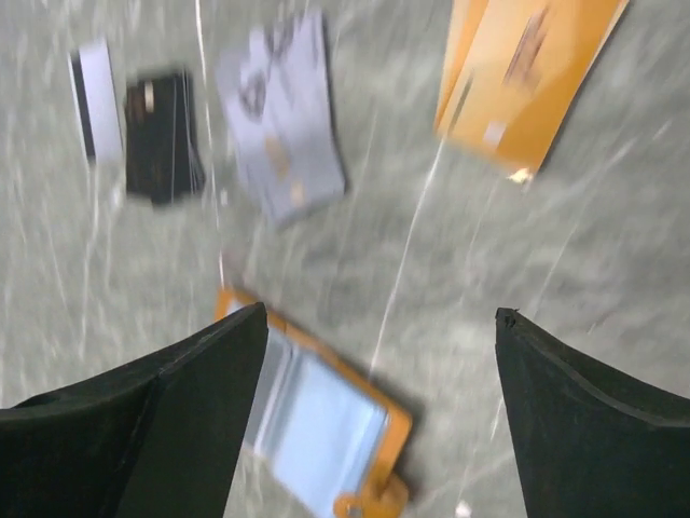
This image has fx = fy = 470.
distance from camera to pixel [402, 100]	24.4 centimeters
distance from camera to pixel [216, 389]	11.2 centimeters
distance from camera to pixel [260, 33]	28.7 centimeters
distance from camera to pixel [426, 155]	24.0 centimeters
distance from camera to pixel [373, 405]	26.4 centimeters
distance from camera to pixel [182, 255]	35.8 centimeters
